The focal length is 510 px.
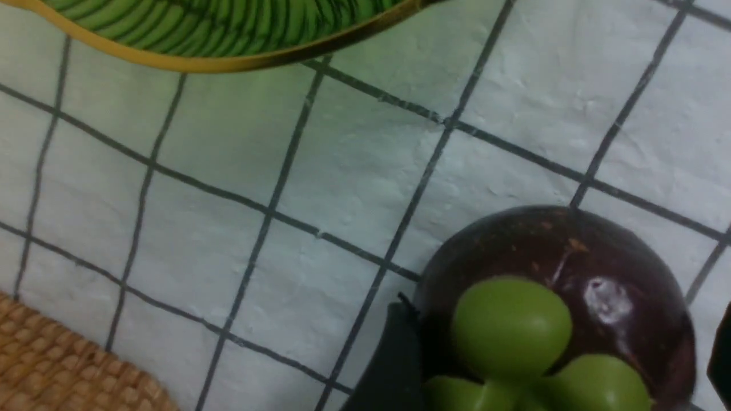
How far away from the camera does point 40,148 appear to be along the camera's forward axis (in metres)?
0.183

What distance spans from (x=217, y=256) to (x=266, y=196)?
0.029 m

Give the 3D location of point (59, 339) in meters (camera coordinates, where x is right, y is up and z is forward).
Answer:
(-0.111, -0.046, 0.186)

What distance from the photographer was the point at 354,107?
0.510ft

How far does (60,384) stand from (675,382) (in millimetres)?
176

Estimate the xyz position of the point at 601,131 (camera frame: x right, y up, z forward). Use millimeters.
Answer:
(64, 22, 143)

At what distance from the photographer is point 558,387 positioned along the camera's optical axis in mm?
95

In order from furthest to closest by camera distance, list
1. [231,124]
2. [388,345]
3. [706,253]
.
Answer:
[231,124] > [706,253] > [388,345]

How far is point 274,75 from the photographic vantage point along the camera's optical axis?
15.8cm

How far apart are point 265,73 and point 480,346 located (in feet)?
0.347

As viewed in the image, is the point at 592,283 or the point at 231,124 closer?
the point at 592,283

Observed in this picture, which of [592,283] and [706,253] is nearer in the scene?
[592,283]

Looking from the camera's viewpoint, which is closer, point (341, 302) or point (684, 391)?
point (684, 391)

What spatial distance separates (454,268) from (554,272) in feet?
0.075

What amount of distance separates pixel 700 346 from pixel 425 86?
0.110m

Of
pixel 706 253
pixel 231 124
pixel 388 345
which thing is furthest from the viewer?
pixel 231 124

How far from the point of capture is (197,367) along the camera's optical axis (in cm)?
19.0

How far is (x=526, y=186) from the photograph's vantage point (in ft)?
0.493

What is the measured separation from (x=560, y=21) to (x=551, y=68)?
1.2 centimetres

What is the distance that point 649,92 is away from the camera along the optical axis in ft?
0.455

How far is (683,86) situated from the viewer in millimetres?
137

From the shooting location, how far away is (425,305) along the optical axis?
120 millimetres

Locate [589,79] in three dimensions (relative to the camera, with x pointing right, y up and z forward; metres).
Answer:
(0.060, 0.036, 0.141)
